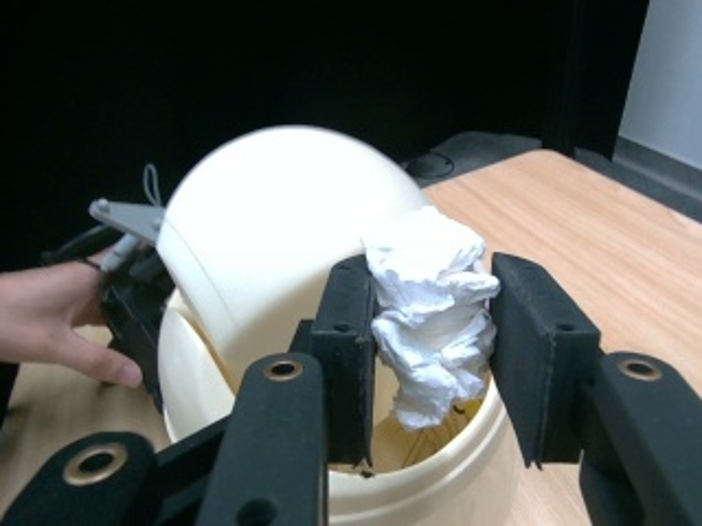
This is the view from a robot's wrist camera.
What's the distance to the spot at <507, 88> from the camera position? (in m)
1.702
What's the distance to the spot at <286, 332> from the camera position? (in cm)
14.2
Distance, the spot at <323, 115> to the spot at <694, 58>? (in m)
1.109
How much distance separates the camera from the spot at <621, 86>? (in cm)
132.1
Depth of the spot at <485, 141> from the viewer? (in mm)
1833
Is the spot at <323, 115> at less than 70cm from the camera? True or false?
False.
